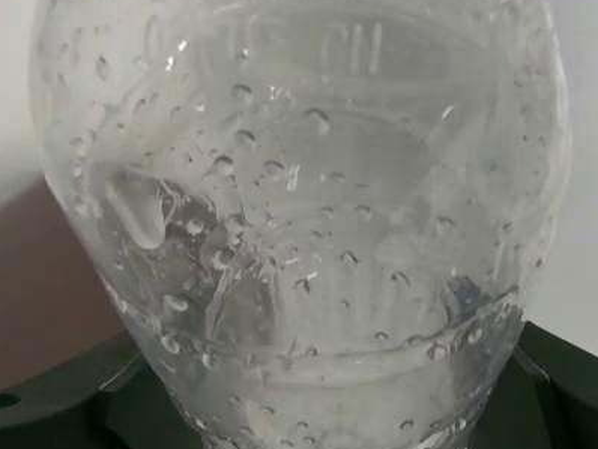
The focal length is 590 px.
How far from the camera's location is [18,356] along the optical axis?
217 mm

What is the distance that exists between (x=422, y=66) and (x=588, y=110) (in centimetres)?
6.2

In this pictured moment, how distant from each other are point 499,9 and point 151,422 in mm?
169

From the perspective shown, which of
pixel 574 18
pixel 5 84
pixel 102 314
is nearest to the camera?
pixel 574 18

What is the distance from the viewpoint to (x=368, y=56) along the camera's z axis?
0.669 feet

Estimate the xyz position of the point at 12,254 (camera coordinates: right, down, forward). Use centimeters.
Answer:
(-11.6, 1.2, 25.0)

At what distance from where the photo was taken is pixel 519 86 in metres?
0.21

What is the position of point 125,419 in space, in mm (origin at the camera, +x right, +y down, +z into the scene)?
(-24, 27, 85)

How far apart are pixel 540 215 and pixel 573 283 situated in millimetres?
42

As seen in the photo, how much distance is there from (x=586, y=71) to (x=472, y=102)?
0.04 meters

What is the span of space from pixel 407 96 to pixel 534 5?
0.170ft

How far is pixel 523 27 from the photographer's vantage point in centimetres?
19.5

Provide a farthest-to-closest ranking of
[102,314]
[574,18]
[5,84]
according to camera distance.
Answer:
[5,84] > [102,314] > [574,18]

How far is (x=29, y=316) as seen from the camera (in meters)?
0.23

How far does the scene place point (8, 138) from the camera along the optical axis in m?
0.32

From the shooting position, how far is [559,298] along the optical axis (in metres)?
0.26

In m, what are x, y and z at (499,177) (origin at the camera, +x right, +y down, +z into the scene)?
(0.077, -0.018, 0.222)

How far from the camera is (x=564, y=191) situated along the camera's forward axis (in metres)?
0.23

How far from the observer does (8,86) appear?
0.976 feet

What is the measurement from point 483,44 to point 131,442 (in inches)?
6.79

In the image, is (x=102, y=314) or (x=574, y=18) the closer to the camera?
(x=574, y=18)

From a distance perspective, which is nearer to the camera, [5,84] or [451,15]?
[451,15]
